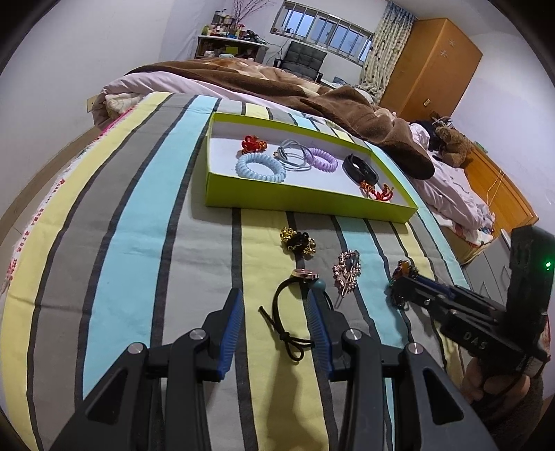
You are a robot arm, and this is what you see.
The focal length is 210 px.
The spot at pixel (164, 351) or the spot at pixel (405, 338): which one is farther away from the camera? Tell me briefly. the spot at pixel (405, 338)
What's the length of the vector from the spot at pixel (281, 198) to the spot at pixel (100, 166)? Tell me briefly. About 19.9 cm.
So is the spot at pixel (100, 166) further from the camera than 7.7 cm, would you say? Yes
the depth at the spot at pixel (400, 86)? Tell me briefly. Close to 150.0 cm.
I want the one farther from the camera, the spot at pixel (281, 198) or the spot at pixel (206, 397). Tell me briefly. Probably the spot at pixel (281, 198).
